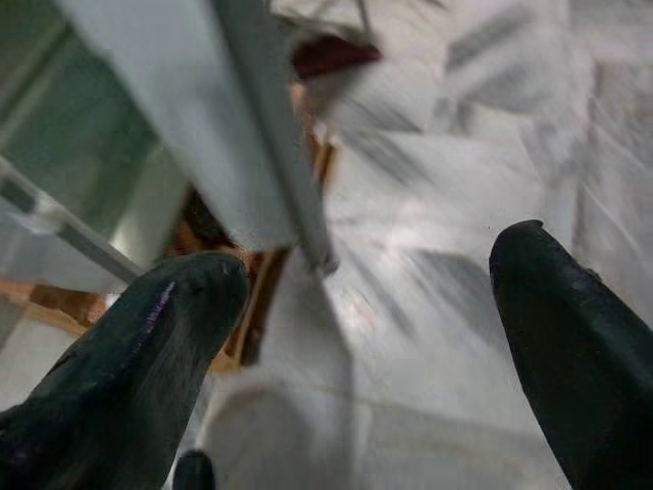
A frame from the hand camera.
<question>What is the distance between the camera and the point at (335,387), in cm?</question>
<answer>77.0 cm, roughly.</answer>
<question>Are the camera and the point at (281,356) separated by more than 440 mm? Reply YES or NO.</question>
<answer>YES</answer>
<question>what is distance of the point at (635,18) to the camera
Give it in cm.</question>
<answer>Roughly 113.6 cm.</answer>
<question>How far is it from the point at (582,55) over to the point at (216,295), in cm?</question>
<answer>Around 132.0 cm, point to point.</answer>
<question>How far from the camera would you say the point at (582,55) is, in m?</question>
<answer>Around 1.089 m.</answer>
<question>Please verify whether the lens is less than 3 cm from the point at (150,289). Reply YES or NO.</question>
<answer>NO</answer>
